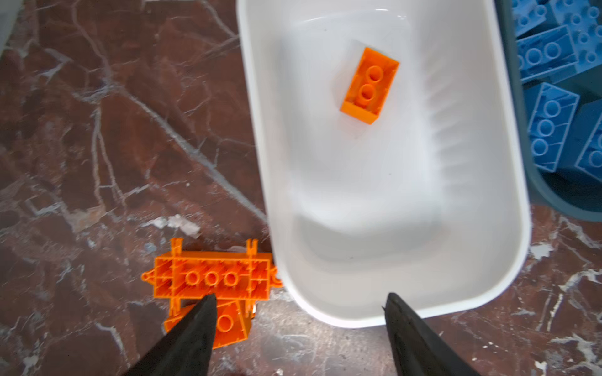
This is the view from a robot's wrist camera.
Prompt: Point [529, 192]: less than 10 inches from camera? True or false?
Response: true

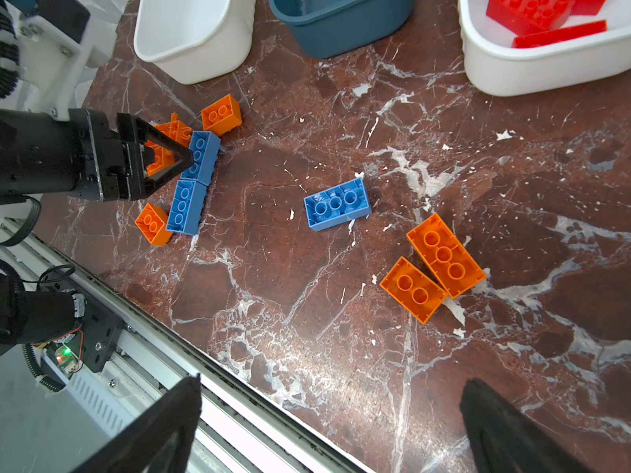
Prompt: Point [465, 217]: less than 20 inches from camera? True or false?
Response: true

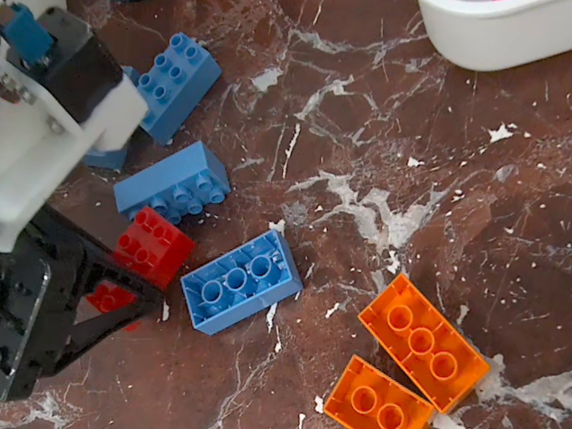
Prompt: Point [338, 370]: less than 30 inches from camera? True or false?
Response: true

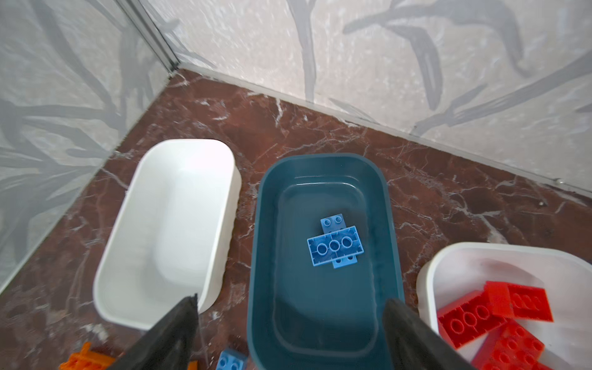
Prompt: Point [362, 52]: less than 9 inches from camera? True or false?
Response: false

